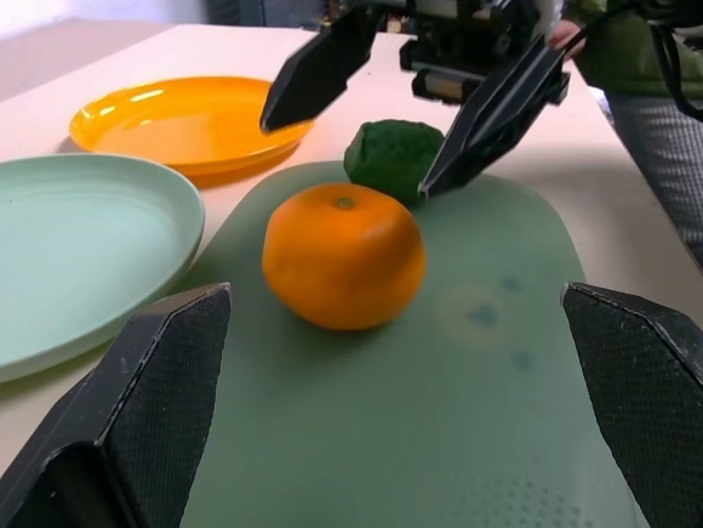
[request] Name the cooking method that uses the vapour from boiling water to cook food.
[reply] Steaming
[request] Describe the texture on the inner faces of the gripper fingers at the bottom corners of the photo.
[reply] They are black with a fine, grid-like texture.
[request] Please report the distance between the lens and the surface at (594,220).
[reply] I'd estimate 30.6 centimetres.
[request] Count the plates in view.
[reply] There are two plates.
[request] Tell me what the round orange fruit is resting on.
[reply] The orange fruit is resting on a green mat or board.
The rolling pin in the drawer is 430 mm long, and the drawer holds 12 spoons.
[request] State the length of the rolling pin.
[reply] 430 mm
